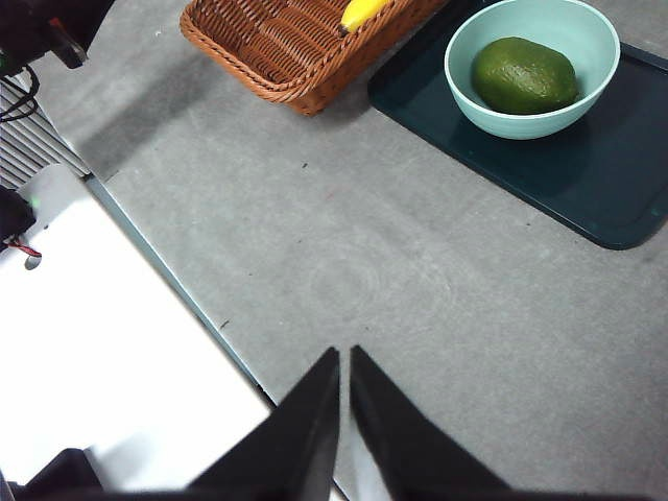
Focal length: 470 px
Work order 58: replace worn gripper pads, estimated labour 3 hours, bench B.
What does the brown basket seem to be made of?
It seems to be made of woven wicker or a similar-looking material.
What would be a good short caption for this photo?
Fruit in containers on a grey tabletop
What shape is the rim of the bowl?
Round
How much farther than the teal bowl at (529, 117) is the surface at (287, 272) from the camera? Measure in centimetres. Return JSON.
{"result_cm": 6.3}
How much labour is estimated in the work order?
3 hours
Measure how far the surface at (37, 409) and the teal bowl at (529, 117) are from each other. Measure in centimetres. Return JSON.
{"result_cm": 44.8}
